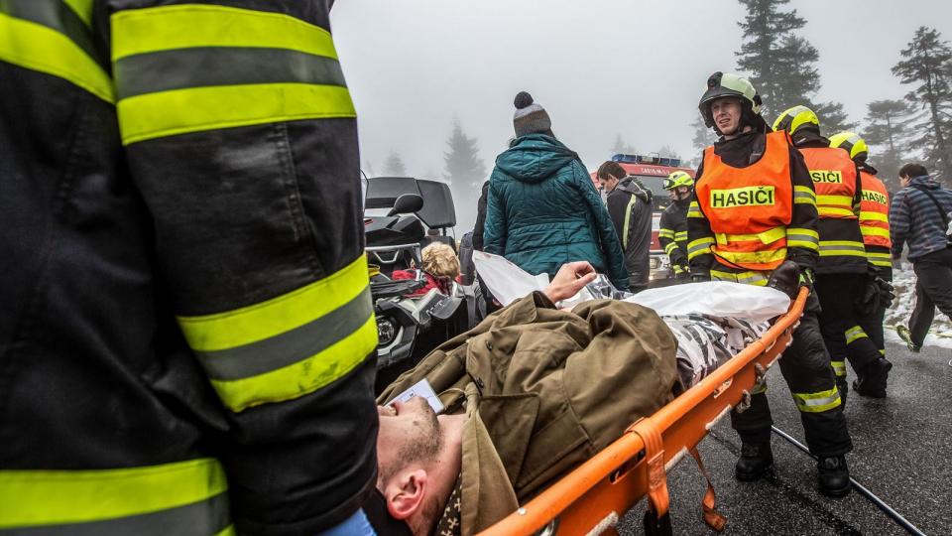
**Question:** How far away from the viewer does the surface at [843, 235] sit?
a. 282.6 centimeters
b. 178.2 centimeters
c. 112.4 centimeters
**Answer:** a

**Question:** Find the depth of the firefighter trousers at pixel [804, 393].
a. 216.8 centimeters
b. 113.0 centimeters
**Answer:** a

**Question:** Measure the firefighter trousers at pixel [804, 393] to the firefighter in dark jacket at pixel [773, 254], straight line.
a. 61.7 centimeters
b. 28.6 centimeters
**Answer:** a

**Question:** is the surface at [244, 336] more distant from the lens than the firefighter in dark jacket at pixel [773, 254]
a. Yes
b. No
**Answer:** b

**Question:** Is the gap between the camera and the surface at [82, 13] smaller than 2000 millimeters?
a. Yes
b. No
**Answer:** a

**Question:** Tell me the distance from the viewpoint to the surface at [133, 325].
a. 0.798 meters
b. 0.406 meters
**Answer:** a

